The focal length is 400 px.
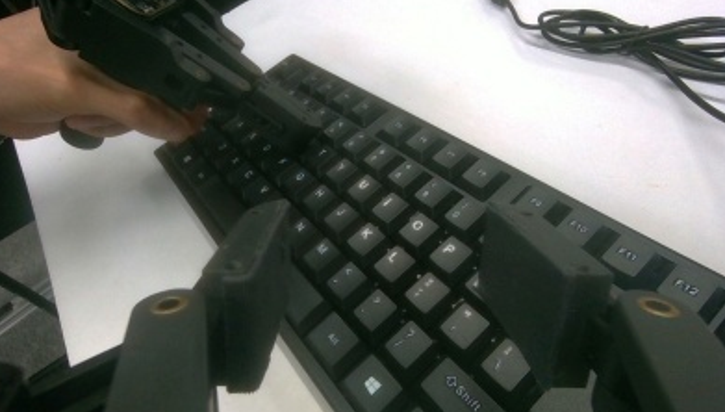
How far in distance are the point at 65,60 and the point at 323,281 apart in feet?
0.558

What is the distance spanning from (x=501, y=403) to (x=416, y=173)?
0.105 m

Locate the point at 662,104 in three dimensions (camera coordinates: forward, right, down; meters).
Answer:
(0.218, 0.160, -0.054)

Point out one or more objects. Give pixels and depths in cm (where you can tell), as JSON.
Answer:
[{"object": "keyboard", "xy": [394, 192], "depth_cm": 20.0}, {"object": "coiled cable", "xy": [627, 25]}]

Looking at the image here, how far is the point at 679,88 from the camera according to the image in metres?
0.216

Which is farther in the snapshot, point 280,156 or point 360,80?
point 360,80

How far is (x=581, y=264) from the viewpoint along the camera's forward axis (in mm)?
71

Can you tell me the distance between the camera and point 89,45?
17.6 centimetres

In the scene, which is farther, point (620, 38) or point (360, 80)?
point (360, 80)

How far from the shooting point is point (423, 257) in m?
0.172

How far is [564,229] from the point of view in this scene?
16.0 centimetres

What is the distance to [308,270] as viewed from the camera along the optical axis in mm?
183

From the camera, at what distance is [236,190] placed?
0.758ft

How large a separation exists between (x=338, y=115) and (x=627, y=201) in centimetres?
15.6

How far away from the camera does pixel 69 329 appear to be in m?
0.216

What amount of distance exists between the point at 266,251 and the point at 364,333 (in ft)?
0.306

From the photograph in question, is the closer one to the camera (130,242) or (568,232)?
(568,232)

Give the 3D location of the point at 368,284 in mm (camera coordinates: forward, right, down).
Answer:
(169, 2, 33)
